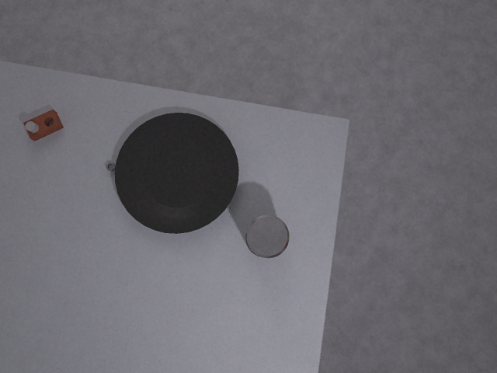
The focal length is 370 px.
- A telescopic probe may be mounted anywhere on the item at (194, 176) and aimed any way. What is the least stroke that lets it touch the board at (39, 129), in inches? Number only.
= 5.4
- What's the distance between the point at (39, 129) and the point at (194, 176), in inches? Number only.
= 12.9
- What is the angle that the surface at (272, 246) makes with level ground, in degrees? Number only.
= 0
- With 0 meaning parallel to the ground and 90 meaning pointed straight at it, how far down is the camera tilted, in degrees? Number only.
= 80
